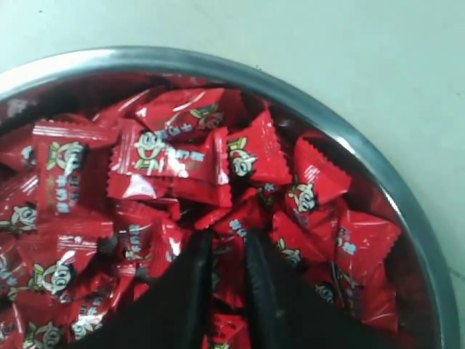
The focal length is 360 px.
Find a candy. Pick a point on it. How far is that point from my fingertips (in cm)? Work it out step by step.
Where the fingertips would meet: pixel (230, 254), depth ≈ 12.0 cm
Candy: pixel (257, 159), depth ≈ 13.1 cm
Forward = object depth − fingertip depth = 13.1 − 12.0 = 1.1 cm
Right of the fingertips ≈ 1.0 cm
Down from the fingertips ≈ -3.2 cm
Straight-line distance = √(forward² + right² + down²) = √(1.1² + 1.0² + (-3.2)²) = 3.5 cm
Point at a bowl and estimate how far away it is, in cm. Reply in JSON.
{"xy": [89, 79], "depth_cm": 12.8}
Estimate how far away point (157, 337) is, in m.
0.061
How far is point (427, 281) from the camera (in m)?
0.132
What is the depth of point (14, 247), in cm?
14.4
